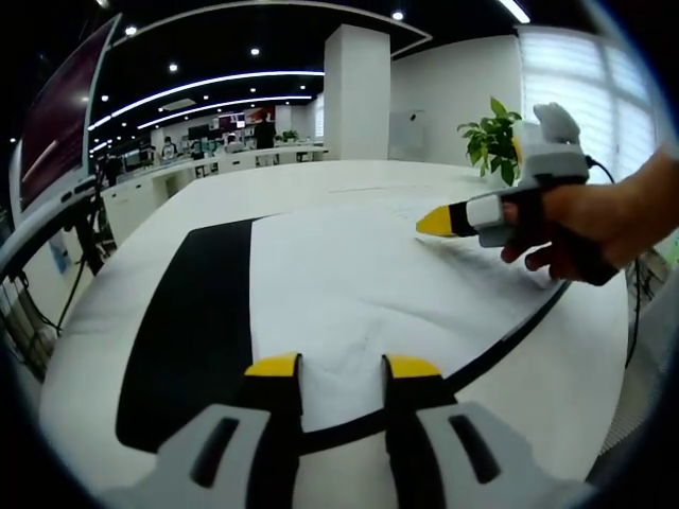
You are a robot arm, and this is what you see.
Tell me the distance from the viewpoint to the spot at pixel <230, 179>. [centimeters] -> Around 68.8 cm.
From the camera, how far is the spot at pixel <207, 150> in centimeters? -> Around 416.3 cm.
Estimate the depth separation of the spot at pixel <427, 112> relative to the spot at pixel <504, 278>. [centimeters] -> Around 251.8 cm.
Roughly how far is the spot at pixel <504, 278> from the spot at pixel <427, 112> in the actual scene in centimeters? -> Around 349.5 cm.
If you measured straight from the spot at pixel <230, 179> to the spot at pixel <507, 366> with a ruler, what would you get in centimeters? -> Around 84.3 cm.
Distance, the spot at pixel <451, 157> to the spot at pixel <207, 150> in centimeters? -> Around 507.2 cm.
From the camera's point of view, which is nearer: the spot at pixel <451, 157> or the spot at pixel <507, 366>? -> The spot at pixel <507, 366>.
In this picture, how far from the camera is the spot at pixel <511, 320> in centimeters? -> Around 12.8 cm.
